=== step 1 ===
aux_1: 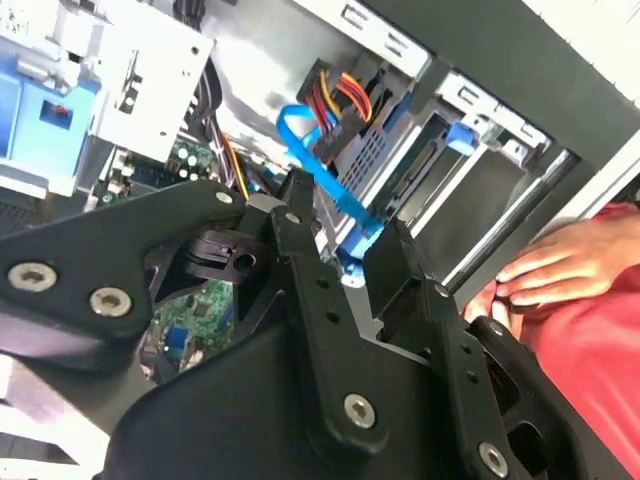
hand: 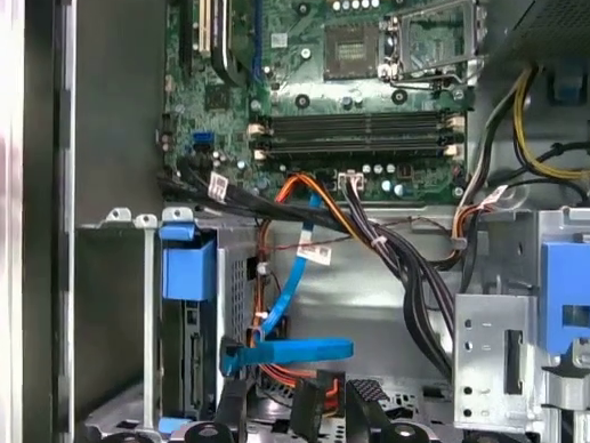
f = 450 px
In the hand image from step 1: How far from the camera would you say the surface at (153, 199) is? 14.6 inches
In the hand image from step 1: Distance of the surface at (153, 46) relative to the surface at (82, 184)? 6.7 inches
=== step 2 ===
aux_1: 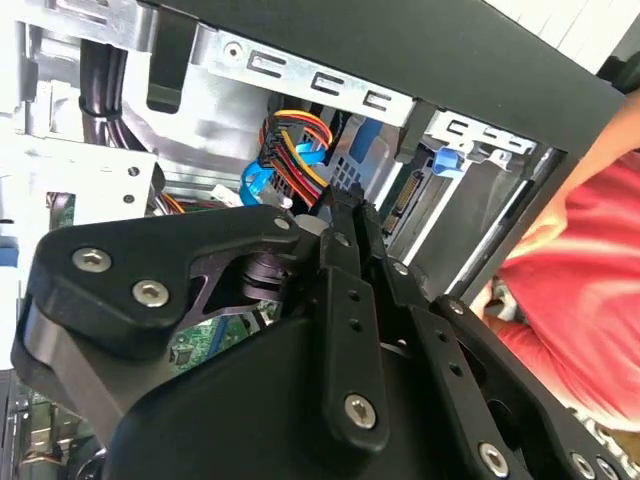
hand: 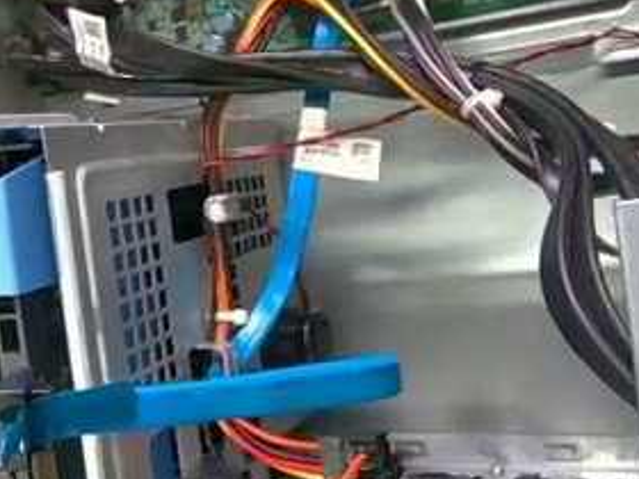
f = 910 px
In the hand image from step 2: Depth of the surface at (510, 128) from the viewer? 9.4 inches
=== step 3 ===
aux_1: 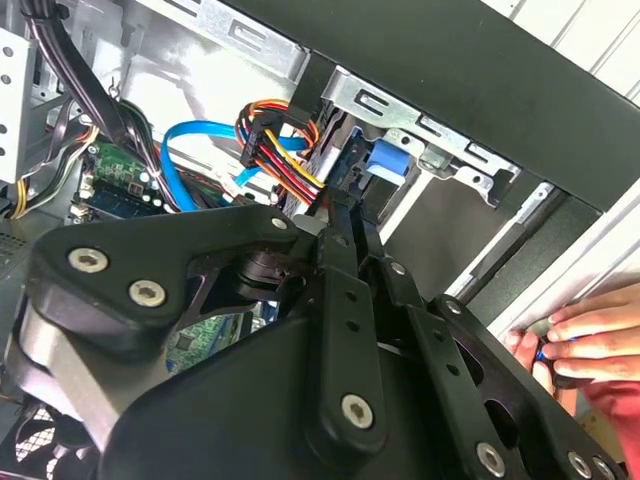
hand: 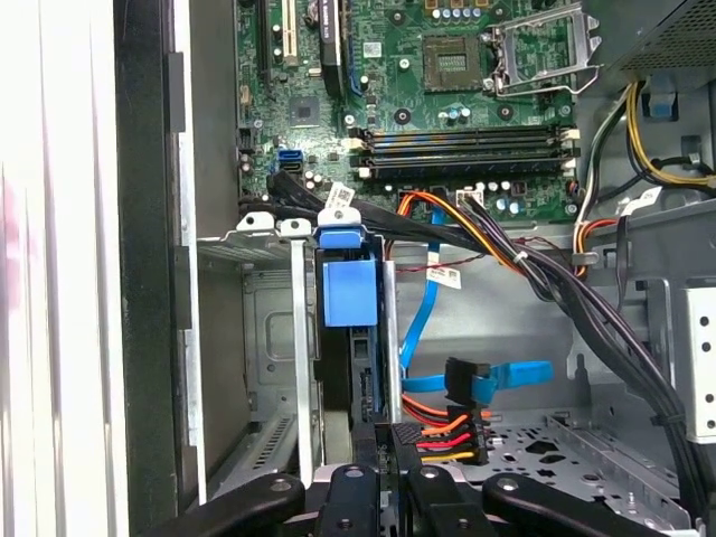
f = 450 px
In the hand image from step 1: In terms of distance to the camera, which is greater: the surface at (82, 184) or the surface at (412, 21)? The surface at (412, 21)
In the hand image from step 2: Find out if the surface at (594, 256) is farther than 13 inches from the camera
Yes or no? No
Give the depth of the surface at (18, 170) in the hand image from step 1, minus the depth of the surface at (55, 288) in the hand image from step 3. 3.5 inches
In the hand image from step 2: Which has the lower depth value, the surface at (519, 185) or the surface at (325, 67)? The surface at (325, 67)
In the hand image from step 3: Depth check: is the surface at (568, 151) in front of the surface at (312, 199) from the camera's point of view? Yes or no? No
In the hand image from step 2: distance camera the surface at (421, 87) 9.7 inches
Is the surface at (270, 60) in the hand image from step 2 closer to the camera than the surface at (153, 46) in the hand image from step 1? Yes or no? Yes
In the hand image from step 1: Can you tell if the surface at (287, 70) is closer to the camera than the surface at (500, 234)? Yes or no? No
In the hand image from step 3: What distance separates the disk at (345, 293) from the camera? 7.1 inches
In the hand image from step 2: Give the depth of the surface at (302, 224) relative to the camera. 10.6 inches
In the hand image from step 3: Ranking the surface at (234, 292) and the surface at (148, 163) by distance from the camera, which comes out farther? The surface at (234, 292)
